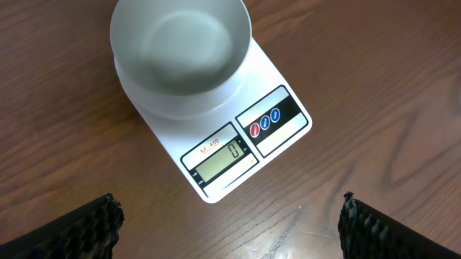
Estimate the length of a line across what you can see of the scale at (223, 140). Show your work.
Real span ≈ 14.9 cm
Edge pixels: (157, 137), (268, 58)
Span in the image = √((268 − 157)² + (137 − 58)²) = 136 px
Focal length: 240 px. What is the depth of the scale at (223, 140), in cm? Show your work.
Depth = focal length × real span ÷ span in the image = 240 × 14.9 ÷ 136 = 26.3 cm
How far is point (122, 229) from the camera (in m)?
0.249
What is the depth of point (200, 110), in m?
0.240
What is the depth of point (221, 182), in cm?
24.9
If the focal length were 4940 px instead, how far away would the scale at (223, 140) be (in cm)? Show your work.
Depth = focal length × real span ÷ span in the image = 4940 × 14.9 ÷ 136 = 541.2 cm
